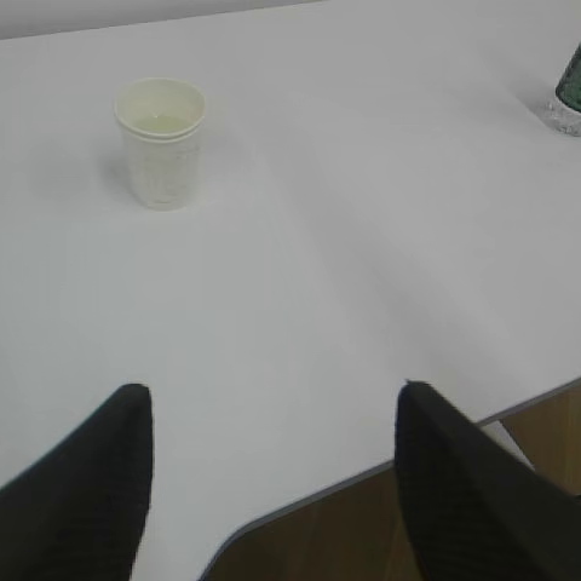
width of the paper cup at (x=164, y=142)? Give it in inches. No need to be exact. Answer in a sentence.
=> The breadth of the paper cup at (x=164, y=142) is about 2 in.
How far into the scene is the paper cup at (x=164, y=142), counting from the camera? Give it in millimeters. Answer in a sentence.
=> The paper cup at (x=164, y=142) is at a depth of 442 mm.
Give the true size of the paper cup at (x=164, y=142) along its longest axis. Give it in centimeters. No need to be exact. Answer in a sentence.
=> Along its longest axis, the paper cup at (x=164, y=142) measures 10 cm.
